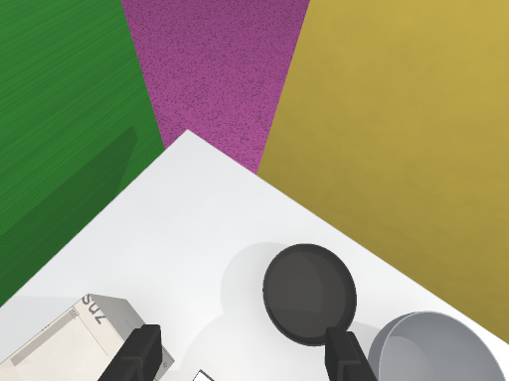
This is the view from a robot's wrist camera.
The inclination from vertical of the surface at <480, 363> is 12°.
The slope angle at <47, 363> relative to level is 0°.
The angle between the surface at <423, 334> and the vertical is 32°.
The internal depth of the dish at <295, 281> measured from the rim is 1.2 cm.
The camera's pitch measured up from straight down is 25°.
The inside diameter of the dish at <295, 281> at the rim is 9.2 cm.
